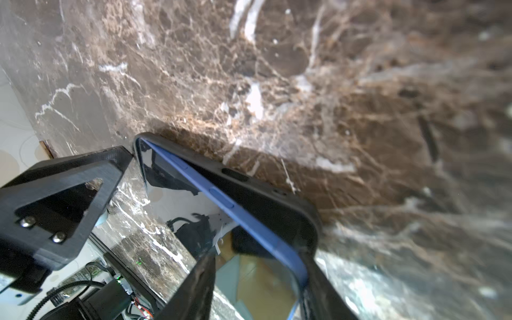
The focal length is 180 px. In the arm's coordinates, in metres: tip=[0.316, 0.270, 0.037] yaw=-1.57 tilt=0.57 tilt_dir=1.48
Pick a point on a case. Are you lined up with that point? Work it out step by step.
Case: pixel (263, 194)
Where the gripper would land: (254, 260)
Gap right in the picture ~ -0.003 m
Gap up in the picture ~ 0.030 m
Picture right, in the arm's axes = (cos(yaw), sin(yaw)) = (cos(-1.57), sin(-1.57)) = (0.001, -1.000)
Picture up, in the arm's axes = (-sin(yaw), cos(yaw)) = (1.000, 0.001)
Move = gap right * picture right + gap up * picture up = -0.003 * (0.001, -1.000) + 0.030 * (1.000, 0.001) = (0.030, 0.003) m
Goal = tip + move = (0.316, 0.270) + (0.030, 0.003) = (0.346, 0.273) m
Distance to move = sqrt(0.030**2 + 0.003**2) = 0.030 m
Lined up (within 0.02 m)? 0.030 >= 0.02, so no
